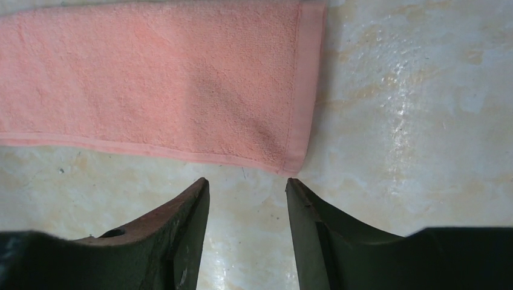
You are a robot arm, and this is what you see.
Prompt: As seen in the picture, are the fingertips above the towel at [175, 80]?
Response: no

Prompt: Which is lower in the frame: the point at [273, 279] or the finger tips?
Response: the point at [273, 279]

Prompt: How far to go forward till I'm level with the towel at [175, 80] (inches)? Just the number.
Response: 4.1

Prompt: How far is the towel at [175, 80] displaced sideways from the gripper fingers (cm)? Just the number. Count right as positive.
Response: -6.3

